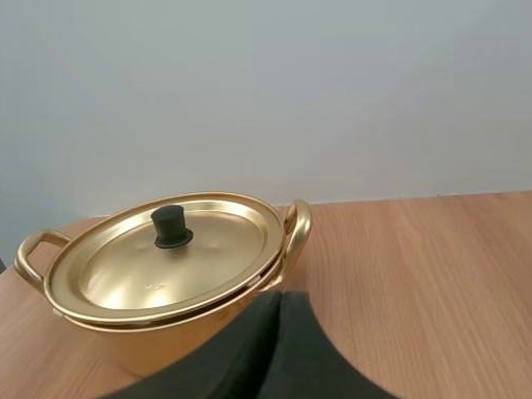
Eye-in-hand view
Question: The knob — how wide is it in reality? (in m)
Answer: 0.020 m

Question: I want the one farther from the camera, the knob or the pot.
Answer: The knob

Question: So how long's the knob? (in m)
Answer: 0.032 m

